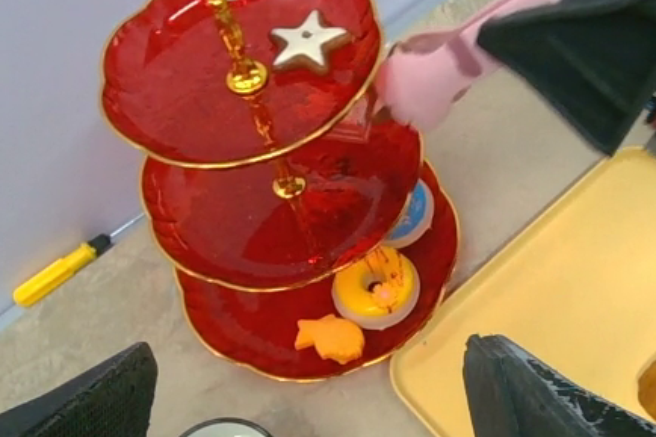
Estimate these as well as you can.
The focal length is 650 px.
Query: Would a gripper entering from the right border of the photo reach the yellow tray at (591,291) sooner than one entering from the left border?
A) yes
B) no
Result: A
Query: In the picture, is moving to the yellow tray at (591,291) from the centre a move away from or towards the right edge?
A) away from
B) towards
Result: B
